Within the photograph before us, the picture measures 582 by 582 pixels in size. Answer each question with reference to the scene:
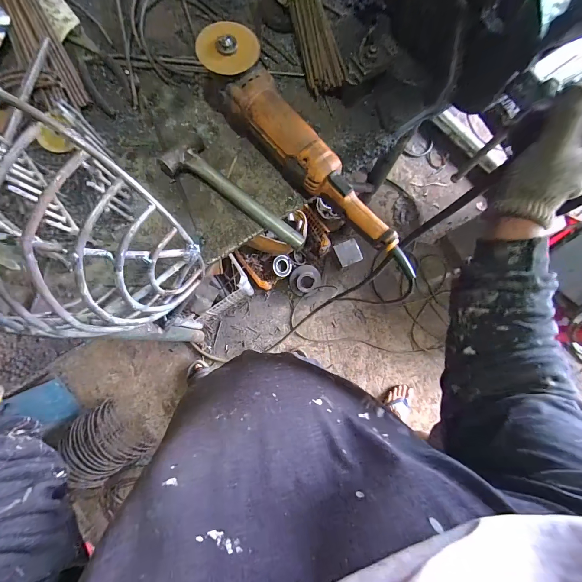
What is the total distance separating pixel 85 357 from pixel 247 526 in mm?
1353

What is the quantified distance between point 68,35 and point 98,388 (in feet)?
3.923

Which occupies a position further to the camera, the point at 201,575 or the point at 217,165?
the point at 217,165

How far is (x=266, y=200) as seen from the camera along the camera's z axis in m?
0.462

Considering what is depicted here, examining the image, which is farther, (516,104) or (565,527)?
(516,104)

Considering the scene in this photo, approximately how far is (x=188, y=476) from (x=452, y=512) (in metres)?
0.179

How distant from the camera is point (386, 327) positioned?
4.302 feet

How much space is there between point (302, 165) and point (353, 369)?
1.046 metres

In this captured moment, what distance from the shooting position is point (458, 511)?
0.579 feet

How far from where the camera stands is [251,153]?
477mm

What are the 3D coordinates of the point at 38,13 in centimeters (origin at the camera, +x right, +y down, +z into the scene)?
(-39.4, -43.1, 47.1)

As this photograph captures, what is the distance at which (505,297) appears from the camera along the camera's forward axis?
1.013 ft

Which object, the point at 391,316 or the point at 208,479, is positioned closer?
the point at 208,479

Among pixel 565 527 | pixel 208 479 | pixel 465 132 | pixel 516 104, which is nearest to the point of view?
pixel 565 527

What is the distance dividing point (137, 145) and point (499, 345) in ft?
1.841

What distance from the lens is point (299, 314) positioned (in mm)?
1308

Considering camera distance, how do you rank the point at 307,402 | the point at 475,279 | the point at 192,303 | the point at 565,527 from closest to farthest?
1. the point at 565,527
2. the point at 307,402
3. the point at 475,279
4. the point at 192,303

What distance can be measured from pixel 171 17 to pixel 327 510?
2.355ft

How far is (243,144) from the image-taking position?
480 millimetres

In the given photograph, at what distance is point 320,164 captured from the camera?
1.321 ft

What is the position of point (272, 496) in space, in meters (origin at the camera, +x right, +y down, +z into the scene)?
(-0.013, 0.147, 0.214)

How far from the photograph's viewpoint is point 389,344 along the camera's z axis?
1.303 meters

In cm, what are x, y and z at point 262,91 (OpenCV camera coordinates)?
(-3.9, -26.8, 40.8)
